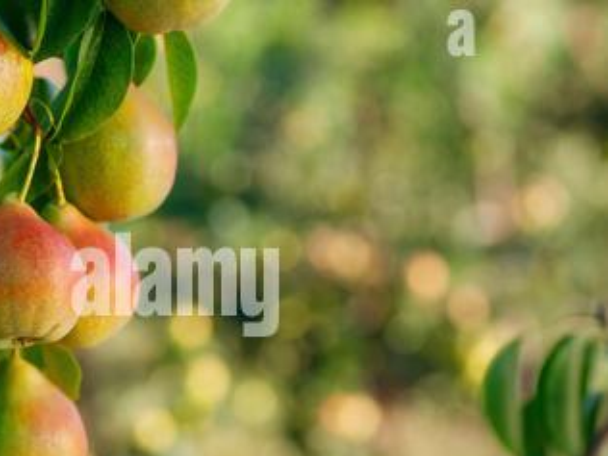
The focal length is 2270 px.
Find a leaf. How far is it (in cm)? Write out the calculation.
Pixel: (97, 79)
Opposite edges: (72, 139), (120, 24)
Size in pixels = √((120 − 72)² + (139 − 24)²) = 125 px
Real size ≈ 5.4 cm
Distance from the camera = focal length × real size / size in pixels = 2270 × 5.4 / 125 = 98.1 cm
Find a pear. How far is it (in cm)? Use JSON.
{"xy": [25, 443], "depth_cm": 103.1}
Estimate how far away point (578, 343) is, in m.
1.33
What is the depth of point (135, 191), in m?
1.02
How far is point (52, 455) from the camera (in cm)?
103.6
